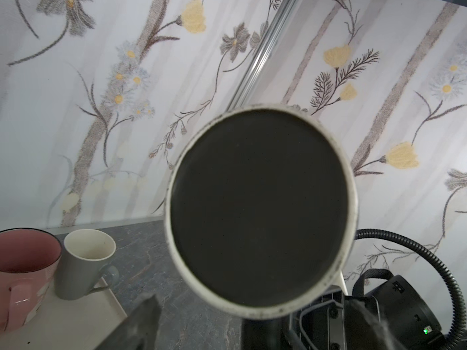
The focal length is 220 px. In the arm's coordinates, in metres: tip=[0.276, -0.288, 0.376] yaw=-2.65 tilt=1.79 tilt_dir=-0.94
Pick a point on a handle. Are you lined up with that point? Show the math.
Handle: at (20, 305)
Where the gripper would land if lowered vertically: (250, 309)
Gap right in the image ~ -0.178 m
Gap up in the image ~ 0.162 m
Image right, in the arm's axes = (cos(yaw), sin(yaw)) = (cos(-2.65), sin(-2.65)) = (-0.882, -0.472)
Image up, in the arm's axes = (-sin(yaw), cos(yaw)) = (0.472, -0.882)
Move = gap right * image right + gap up * image up = -0.178 * (-0.882, -0.472) + 0.162 * (0.472, -0.882) = (0.233, -0.059) m
Target = tip + move = (0.276, -0.288) + (0.233, -0.059) = (0.509, -0.347) m
Distance to move = sqrt(0.233**2 + (-0.059)**2) = 0.240 m
Lined up (within 0.02 m)? 0.240 >= 0.02, so no
